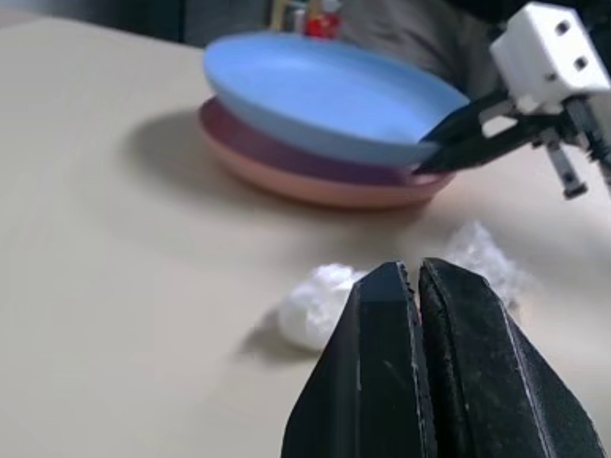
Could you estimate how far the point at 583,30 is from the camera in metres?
0.330

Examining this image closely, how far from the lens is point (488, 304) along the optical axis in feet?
0.253

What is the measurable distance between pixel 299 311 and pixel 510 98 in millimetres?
170

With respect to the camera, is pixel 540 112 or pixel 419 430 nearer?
pixel 419 430

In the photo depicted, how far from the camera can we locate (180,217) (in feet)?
1.183

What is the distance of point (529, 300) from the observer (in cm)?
32.9

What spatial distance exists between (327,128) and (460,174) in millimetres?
153

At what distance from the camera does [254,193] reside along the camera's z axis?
1.301 ft

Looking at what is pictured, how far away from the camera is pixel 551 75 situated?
0.303 meters

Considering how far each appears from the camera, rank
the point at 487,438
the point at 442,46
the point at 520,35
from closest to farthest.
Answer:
the point at 487,438
the point at 520,35
the point at 442,46

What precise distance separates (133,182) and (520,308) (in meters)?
0.240

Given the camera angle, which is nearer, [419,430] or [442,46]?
[419,430]

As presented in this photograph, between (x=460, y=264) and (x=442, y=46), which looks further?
(x=442, y=46)

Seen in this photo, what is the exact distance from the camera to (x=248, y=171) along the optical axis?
393 mm

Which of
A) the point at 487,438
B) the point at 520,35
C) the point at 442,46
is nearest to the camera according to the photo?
the point at 487,438

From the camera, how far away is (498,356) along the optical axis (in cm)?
6.9

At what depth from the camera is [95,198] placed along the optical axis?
36.8 cm

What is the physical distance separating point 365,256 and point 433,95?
7.83 inches

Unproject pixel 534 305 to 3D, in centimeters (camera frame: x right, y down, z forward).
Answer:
(12.3, 4.1, 32.5)

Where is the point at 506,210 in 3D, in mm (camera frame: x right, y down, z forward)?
(140, -13, 423)

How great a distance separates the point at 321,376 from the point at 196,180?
1.123 ft

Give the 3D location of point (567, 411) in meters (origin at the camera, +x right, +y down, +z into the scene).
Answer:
(0.028, 0.020, 0.064)

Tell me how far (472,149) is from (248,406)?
203 mm
